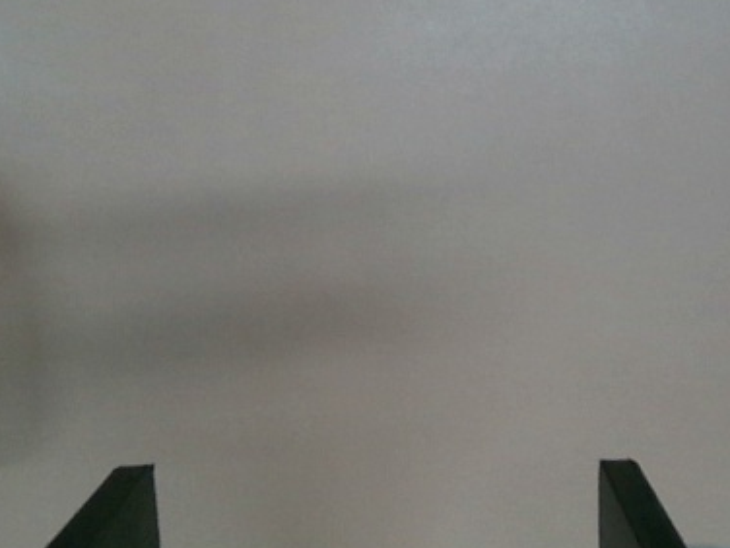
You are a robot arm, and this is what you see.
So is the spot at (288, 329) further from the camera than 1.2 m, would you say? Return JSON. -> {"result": false}
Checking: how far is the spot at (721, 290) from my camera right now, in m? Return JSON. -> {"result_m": 0.586}
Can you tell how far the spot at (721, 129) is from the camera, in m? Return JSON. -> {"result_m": 0.554}
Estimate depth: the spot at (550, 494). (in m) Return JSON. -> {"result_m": 0.642}
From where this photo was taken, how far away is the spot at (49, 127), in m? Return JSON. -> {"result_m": 0.590}
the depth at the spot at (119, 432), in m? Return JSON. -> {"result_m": 0.652}
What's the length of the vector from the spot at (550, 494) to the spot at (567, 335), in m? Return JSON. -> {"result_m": 0.141}
